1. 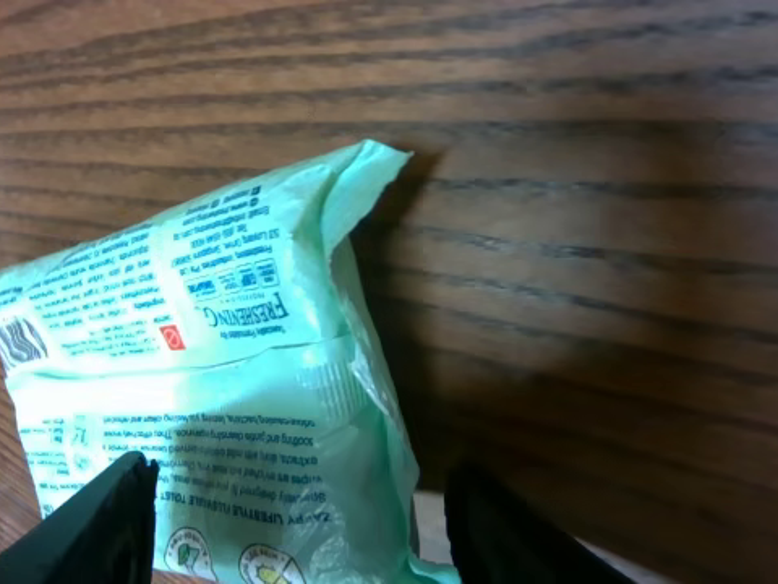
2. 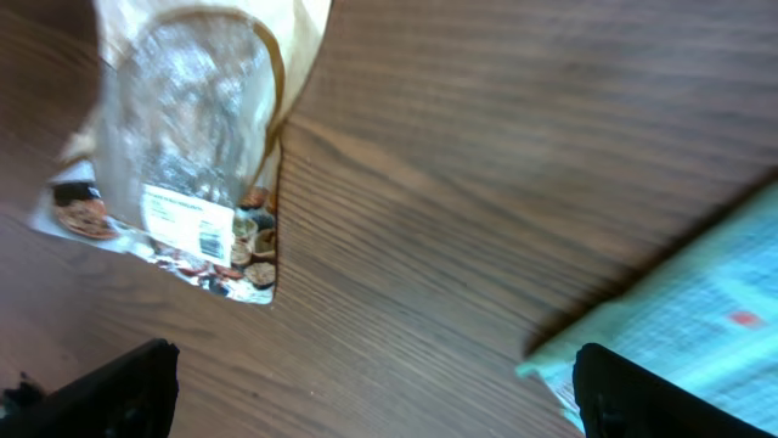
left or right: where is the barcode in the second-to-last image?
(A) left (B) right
(A) left
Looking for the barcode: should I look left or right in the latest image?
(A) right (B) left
(B) left
